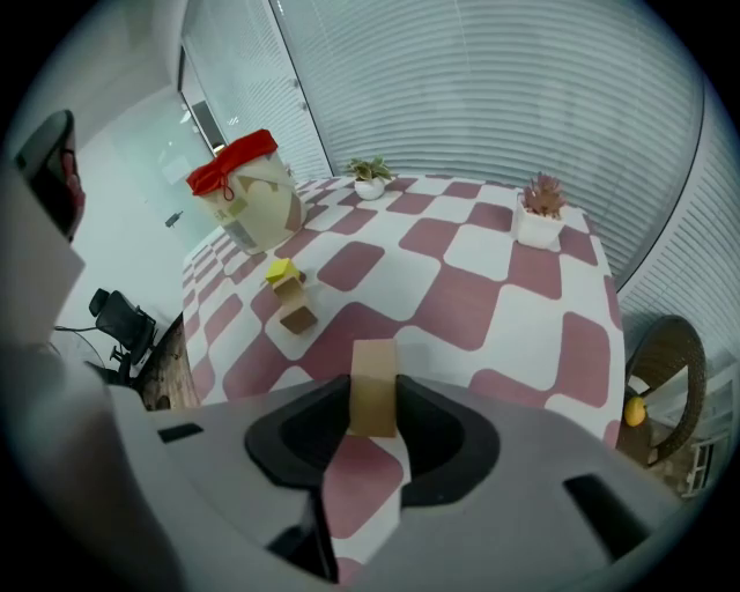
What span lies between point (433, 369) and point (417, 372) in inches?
0.47

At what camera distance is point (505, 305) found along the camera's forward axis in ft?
0.454

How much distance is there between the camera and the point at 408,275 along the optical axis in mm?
189

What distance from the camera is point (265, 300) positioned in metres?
0.221

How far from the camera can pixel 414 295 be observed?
171 mm

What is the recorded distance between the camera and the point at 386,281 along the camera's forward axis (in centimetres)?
19.0

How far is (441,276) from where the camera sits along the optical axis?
0.177 m

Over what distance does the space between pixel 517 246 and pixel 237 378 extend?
1.193 feet

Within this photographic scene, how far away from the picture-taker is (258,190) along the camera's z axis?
0.240 meters

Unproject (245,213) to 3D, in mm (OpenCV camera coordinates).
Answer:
(-220, -137, 250)

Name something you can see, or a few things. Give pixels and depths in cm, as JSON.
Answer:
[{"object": "brown cube", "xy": [298, 320], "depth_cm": 16.3}, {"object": "small yellow cube", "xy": [280, 273], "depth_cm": 19.7}, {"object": "pink-and-white checked bench", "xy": [485, 278], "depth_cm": 16.2}, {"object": "tan rectangular wooden block", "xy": [372, 376], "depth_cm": 10.6}]

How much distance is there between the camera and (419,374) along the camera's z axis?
0.410 ft

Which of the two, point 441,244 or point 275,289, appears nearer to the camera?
point 275,289

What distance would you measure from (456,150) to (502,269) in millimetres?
403

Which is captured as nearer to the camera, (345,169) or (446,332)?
(446,332)

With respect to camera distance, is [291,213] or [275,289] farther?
[291,213]

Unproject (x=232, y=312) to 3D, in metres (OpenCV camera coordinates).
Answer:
(-0.211, 0.032, 0.223)

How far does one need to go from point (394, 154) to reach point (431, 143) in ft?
0.427
